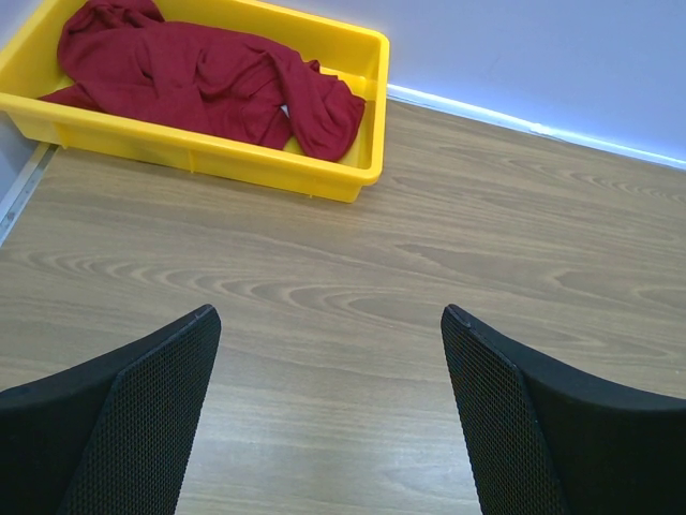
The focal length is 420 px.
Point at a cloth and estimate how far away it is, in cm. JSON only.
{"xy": [222, 83], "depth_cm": 47.5}
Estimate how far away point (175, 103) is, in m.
0.445
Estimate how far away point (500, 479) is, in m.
0.097
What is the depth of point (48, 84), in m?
0.443
